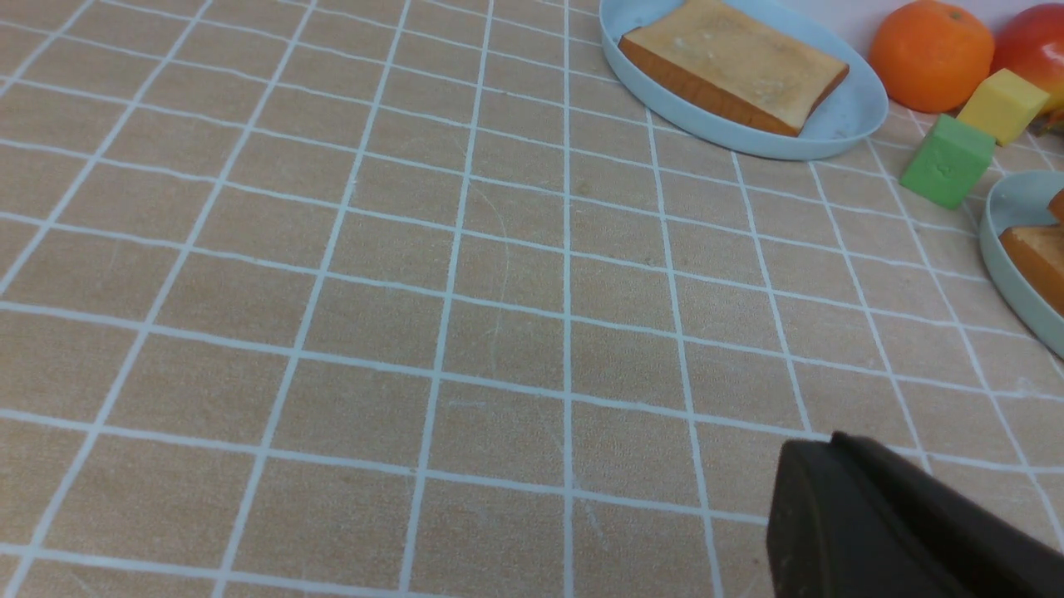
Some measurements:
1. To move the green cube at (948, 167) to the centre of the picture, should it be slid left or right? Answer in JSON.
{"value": "left"}
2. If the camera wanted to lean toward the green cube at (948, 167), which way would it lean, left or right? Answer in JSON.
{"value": "right"}
